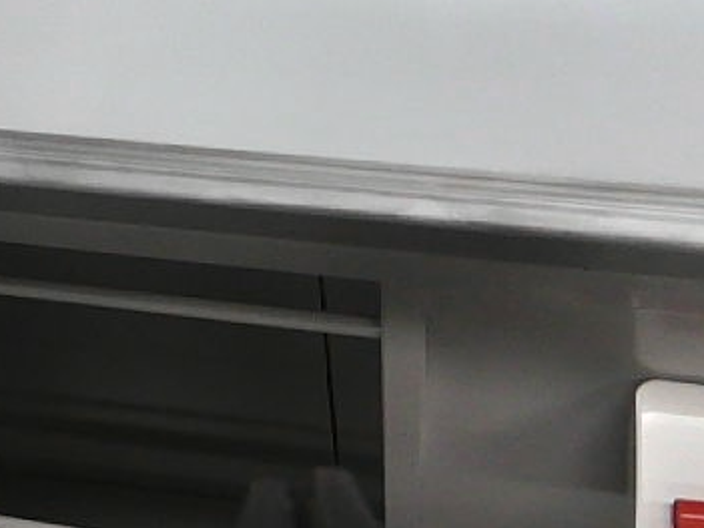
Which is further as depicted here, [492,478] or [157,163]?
[492,478]

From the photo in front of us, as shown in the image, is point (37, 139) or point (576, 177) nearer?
point (576, 177)

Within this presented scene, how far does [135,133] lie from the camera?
1.125 feet

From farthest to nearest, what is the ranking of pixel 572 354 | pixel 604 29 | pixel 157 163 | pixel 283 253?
pixel 572 354
pixel 283 253
pixel 157 163
pixel 604 29

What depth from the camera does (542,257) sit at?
13.22 inches

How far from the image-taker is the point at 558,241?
325mm

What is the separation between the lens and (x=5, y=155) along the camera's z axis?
1.149 feet

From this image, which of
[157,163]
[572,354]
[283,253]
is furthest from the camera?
[572,354]

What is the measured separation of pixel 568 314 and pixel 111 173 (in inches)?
7.52

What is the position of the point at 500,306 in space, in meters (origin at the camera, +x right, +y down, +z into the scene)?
(0.061, 0.017, 0.406)

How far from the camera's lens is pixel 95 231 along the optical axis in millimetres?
409

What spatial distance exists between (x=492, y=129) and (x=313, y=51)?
0.06m

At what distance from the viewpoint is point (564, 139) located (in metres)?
0.32

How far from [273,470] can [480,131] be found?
2.474ft

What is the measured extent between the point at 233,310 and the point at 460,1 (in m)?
0.19

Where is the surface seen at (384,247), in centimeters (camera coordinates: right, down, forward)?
(1.1, -0.6, 35.0)

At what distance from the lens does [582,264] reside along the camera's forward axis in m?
0.33

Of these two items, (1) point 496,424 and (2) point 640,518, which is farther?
(1) point 496,424

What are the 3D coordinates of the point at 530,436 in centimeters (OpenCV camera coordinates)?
(8.6, 8.3, 47.7)

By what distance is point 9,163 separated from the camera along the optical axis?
35.0cm

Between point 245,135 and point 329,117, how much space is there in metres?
0.03

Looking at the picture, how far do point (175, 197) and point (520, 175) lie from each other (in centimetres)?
11.8

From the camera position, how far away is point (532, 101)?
12.37 inches
